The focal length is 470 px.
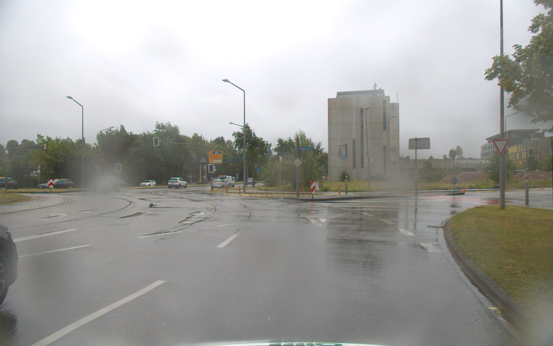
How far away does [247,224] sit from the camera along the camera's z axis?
1325cm

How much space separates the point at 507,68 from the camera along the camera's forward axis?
1585 centimetres

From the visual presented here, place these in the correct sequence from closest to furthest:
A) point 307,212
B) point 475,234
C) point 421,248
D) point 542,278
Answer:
1. point 542,278
2. point 421,248
3. point 475,234
4. point 307,212

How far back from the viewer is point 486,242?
9.59 m

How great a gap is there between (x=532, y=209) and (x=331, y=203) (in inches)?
378

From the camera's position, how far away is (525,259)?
7.76 metres

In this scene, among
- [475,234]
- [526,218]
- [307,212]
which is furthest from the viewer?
[307,212]

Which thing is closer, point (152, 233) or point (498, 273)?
point (498, 273)

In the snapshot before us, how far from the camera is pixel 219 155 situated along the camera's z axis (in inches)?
2183

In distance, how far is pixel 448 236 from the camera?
427 inches

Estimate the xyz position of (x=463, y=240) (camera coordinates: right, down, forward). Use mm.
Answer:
(3883, 1418, 9902)

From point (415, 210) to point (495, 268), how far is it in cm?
2951

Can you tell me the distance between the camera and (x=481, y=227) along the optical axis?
12.4 m

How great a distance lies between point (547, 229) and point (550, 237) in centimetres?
207

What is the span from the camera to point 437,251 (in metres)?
9.20

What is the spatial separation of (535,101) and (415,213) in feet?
63.6

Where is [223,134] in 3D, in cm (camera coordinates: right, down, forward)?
(-689, -403, 5550)

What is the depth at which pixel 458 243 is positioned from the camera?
9600 mm

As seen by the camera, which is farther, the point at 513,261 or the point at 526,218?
the point at 526,218

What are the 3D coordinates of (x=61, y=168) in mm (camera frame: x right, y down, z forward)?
(-37061, -311, 78407)

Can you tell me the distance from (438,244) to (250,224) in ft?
18.2

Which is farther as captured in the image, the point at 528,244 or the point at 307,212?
the point at 307,212

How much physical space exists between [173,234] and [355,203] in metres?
15.5
